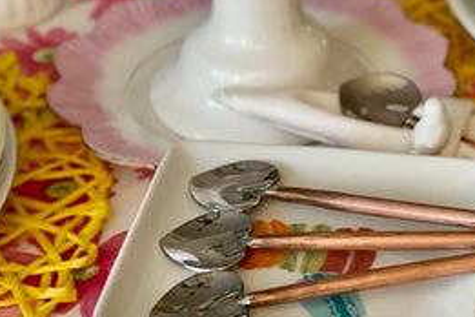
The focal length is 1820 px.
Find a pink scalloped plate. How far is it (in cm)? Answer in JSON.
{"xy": [161, 31], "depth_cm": 91.1}
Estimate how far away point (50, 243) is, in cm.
76.6
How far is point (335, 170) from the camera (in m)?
0.772
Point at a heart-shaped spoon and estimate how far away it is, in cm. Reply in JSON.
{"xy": [232, 305], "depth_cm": 69.5}
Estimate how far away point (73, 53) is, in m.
0.883
